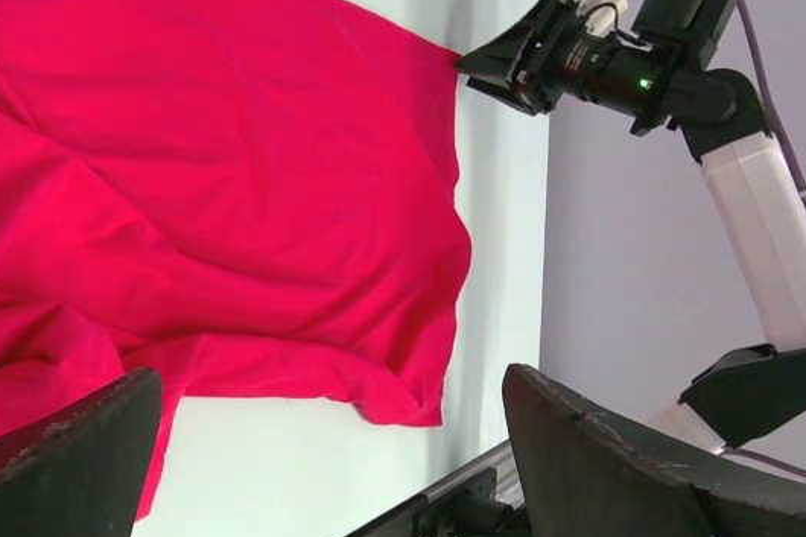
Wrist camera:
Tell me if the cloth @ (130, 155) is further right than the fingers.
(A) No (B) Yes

A

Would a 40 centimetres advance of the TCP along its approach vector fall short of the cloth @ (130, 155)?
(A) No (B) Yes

A

